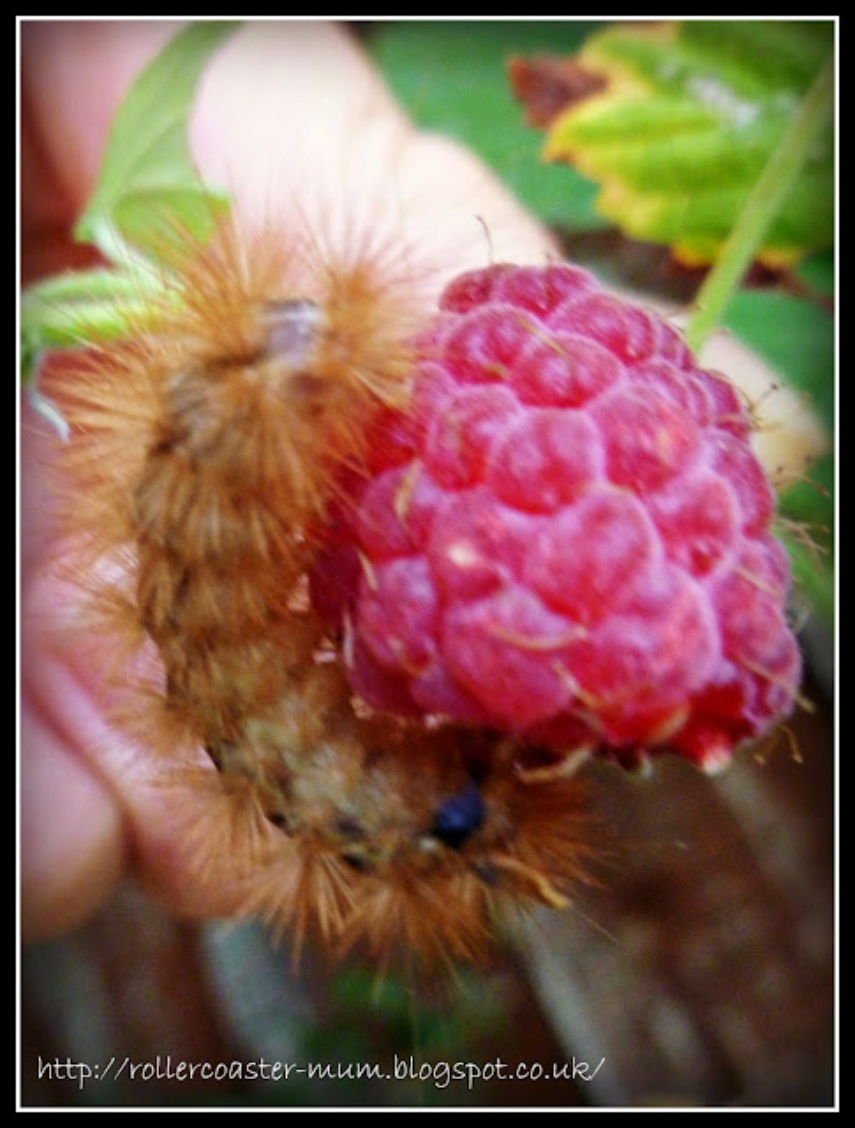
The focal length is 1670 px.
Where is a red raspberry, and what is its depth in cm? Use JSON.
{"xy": [568, 533], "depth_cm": 6.6}
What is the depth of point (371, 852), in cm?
7.4
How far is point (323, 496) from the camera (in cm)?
7.0
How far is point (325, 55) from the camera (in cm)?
9.6
